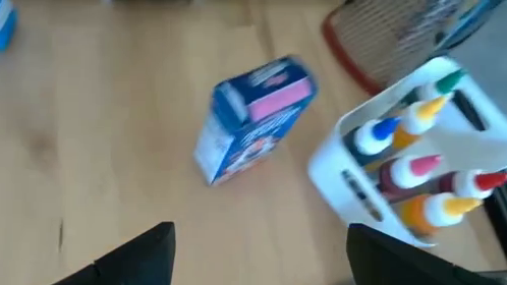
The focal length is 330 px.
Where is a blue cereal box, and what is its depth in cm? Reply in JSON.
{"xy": [261, 100], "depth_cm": 23.1}
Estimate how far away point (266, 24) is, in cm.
42.8
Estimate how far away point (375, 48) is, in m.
0.403
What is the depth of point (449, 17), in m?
0.333
